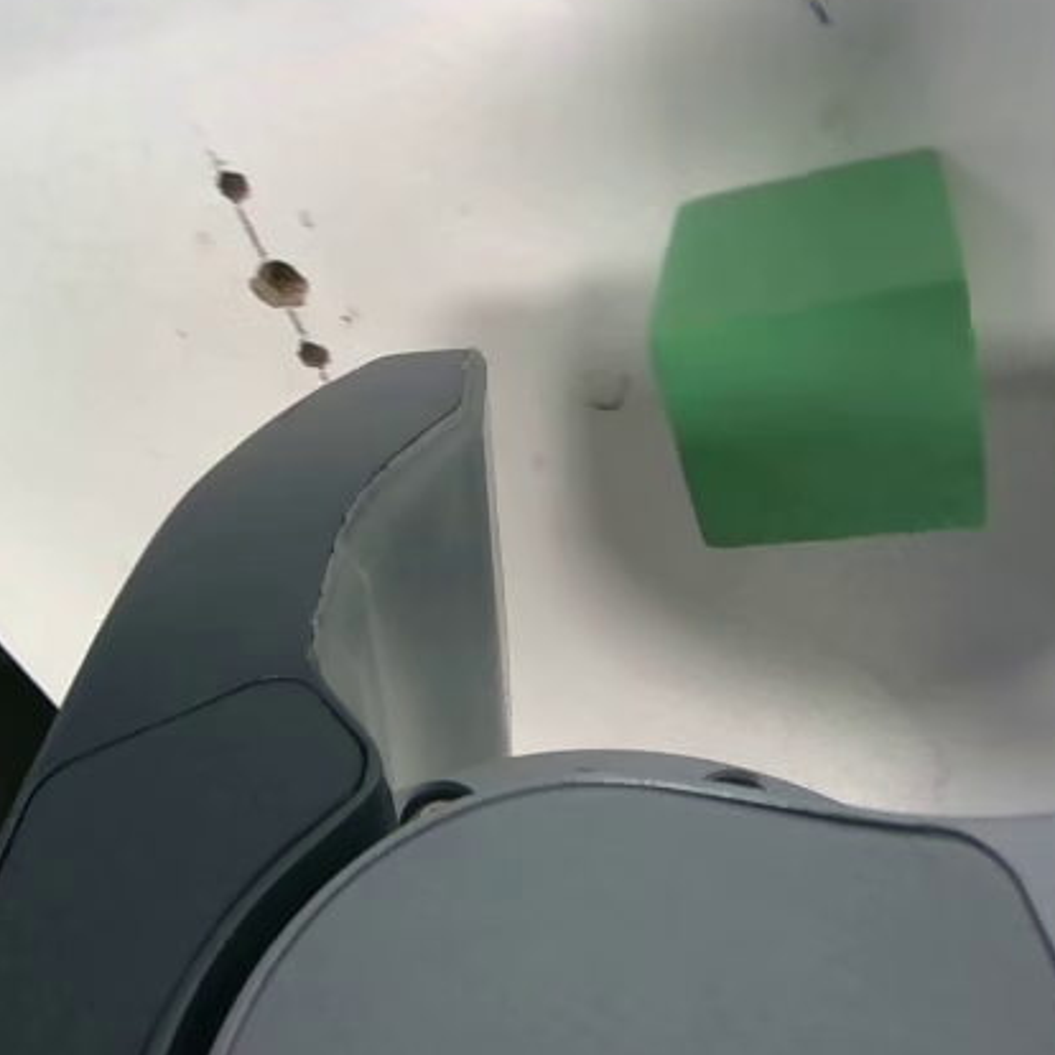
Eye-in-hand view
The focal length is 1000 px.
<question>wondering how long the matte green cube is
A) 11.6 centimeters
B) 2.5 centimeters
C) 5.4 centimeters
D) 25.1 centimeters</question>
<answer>C) 5.4 centimeters</answer>
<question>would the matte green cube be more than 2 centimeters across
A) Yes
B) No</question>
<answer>A) Yes</answer>
